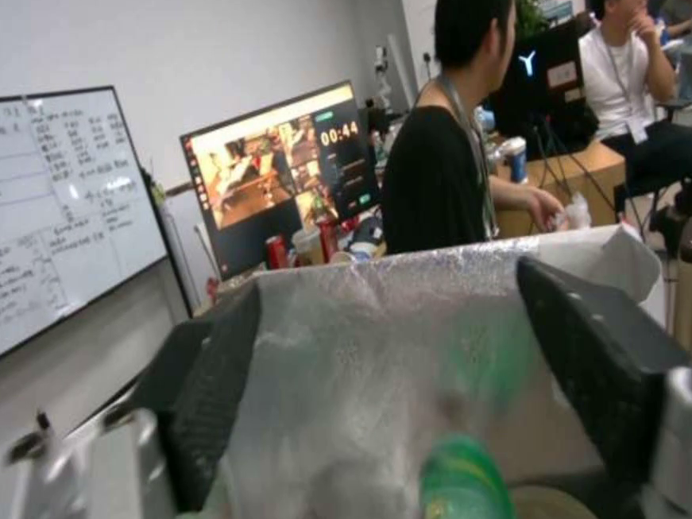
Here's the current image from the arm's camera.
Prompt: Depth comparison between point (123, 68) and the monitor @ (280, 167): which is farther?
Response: point (123, 68)

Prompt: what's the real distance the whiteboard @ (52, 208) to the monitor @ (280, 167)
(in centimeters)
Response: ~154.7 centimeters

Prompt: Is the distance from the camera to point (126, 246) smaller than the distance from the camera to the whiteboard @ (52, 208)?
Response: no

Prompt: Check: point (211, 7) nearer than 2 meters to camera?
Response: no

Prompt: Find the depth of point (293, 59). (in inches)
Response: ~175.8 inches

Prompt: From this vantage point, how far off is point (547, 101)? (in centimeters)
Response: ~152.5 centimeters

